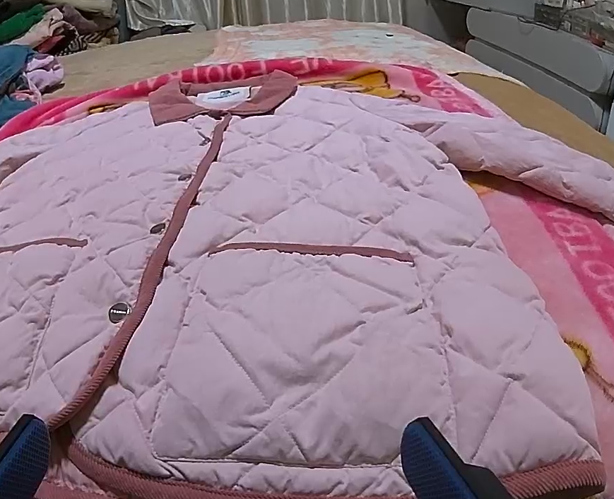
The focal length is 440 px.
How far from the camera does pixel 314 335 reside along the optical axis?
0.741ft

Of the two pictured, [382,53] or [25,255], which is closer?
[25,255]

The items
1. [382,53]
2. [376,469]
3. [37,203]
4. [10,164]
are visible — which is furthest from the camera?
[382,53]

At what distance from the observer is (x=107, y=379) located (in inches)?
8.27

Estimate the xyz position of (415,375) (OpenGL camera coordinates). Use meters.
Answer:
(0.057, -0.062, -0.209)

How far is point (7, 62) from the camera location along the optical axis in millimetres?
857

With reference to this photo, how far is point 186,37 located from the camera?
5.131 ft

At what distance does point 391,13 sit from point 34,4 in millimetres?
2231

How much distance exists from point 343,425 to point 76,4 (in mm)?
2613

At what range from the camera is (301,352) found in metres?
0.216

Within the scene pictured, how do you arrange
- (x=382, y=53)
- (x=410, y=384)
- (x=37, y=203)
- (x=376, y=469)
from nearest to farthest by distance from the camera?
(x=376, y=469) < (x=410, y=384) < (x=37, y=203) < (x=382, y=53)

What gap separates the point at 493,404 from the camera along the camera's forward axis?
0.194 m

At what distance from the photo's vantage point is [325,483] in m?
0.177

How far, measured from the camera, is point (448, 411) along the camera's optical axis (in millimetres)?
195

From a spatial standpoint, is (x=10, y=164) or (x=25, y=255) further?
(x=10, y=164)

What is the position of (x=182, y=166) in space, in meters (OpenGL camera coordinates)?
(-0.130, 0.091, -0.444)

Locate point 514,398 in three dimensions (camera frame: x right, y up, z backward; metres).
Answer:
(0.109, -0.071, -0.194)

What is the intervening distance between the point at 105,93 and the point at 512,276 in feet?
2.603

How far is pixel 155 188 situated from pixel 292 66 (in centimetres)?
51.2

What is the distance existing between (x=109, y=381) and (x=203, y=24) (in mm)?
2864

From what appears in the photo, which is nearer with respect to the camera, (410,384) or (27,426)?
(27,426)

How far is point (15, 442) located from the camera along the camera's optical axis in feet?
0.262

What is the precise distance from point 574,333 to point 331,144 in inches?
12.36
